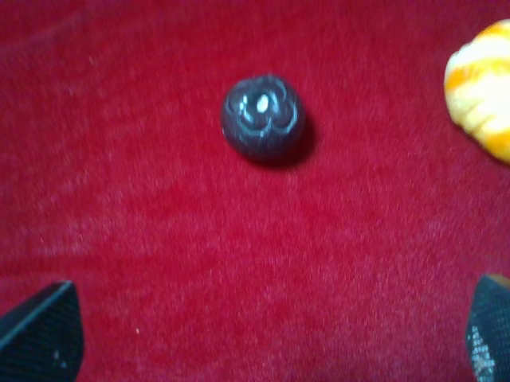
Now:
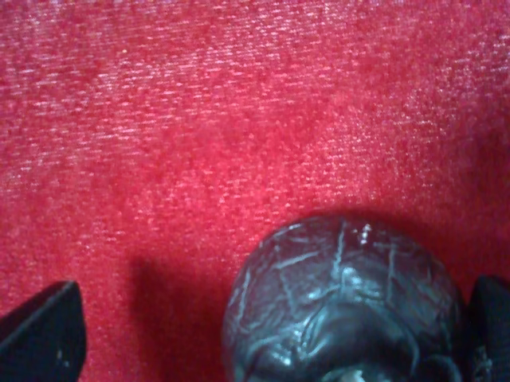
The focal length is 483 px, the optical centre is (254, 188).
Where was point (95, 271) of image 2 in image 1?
[165, 121]
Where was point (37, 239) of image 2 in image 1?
[143, 107]
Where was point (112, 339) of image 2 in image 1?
[169, 150]
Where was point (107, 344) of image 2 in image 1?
[167, 152]
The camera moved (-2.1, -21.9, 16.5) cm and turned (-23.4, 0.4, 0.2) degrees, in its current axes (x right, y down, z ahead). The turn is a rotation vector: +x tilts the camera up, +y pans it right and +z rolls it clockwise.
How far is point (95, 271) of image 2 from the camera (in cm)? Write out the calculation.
In image 1: (165, 121)
Lens distortion: small
Corrected for the turn = (165, 121) rotated by (23.4, -0.4, -0.2) degrees = (146, -106)
Parallax in y = -106 − 271 = -377 px
Pixels from centre = -106 − 188 = -294 px
Depth = (focal length × move down − pixels from centre × move ahead) / parallax = (483 × (-21.9) − (-294) × 16.5) / (-377) = (-10577.7 − (-4851)) / (-377) = -5726.7 / (-377) = 15.2 cm
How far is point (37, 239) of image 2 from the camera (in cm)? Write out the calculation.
In image 1: (143, 107)
Lens distortion: small
Corrected for the turn = (143, 107) rotated by (23.4, -0.4, -0.2) degrees = (119, -125)
Parallax in y = -125 − 239 = -364 px
Pixels from centre = -125 − 188 = -313 px
Depth = (focal length × move down − pixels from centre × move ahead) / parallax = (483 × (-21.9) − (-313) × 16.5) / (-364) = (-10577.7 − (-5164.5)) / (-364) = -5413.2 / (-364) = 14.9 cm
